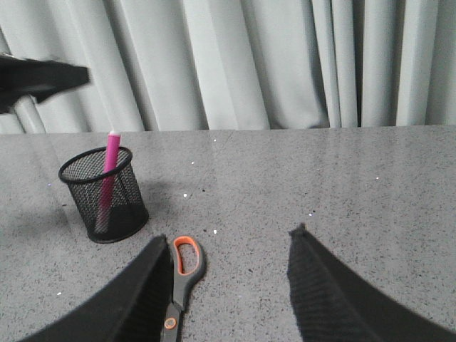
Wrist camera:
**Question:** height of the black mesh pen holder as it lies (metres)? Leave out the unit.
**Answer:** 0.093

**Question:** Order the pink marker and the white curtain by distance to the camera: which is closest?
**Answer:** pink marker

